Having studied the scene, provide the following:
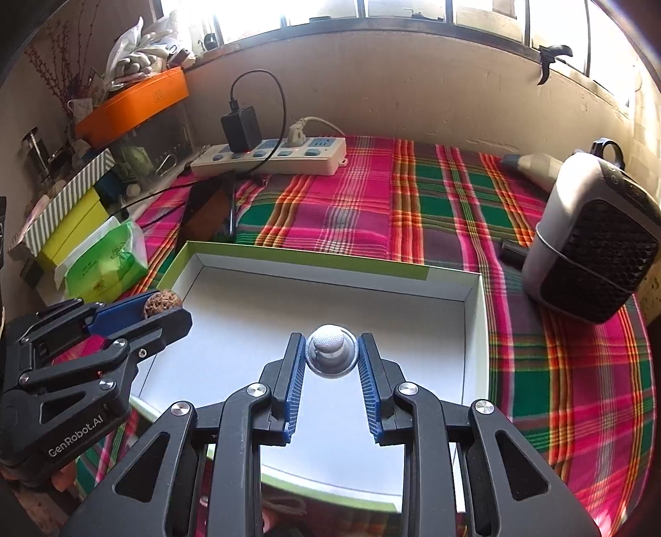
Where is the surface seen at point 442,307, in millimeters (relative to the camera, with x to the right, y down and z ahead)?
(84, 22, 174)

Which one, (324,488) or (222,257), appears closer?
(324,488)

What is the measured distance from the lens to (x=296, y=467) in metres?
0.121

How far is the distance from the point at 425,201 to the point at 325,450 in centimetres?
25.4

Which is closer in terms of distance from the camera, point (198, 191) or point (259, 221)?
point (259, 221)

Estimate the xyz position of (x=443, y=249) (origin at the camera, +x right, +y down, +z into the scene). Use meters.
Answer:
(0.103, -0.025, 0.212)

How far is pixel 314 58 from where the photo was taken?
1.025ft

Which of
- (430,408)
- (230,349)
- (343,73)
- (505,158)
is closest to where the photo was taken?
(430,408)

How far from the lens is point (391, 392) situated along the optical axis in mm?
77

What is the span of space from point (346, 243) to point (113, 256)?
25.7cm

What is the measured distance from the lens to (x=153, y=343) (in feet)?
0.332

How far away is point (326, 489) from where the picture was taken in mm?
107

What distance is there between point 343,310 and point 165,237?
250mm

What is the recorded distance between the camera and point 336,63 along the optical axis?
31.3cm

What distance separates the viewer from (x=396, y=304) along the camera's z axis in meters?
0.181

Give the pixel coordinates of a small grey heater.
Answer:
(595,247)

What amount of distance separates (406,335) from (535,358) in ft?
0.358

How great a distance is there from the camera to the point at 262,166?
323 millimetres
